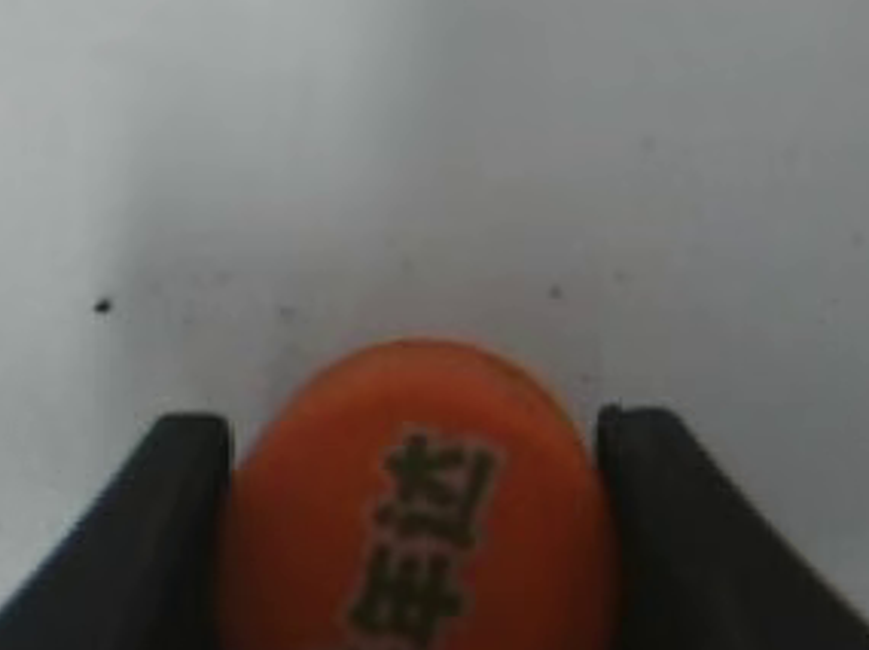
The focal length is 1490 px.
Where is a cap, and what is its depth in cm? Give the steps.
Position in the image: (419, 566)
Endpoints: (221, 569), (614, 569)
Size in pixels = 614 - 221 = 393 px
Physical size ≈ 2.6 cm
Distance = focal length · physical size / size in pixels = 1490 · 2.6 / 393 = 9.9 cm
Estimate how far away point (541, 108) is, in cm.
11.7
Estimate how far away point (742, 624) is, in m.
0.09
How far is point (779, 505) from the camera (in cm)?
12.0
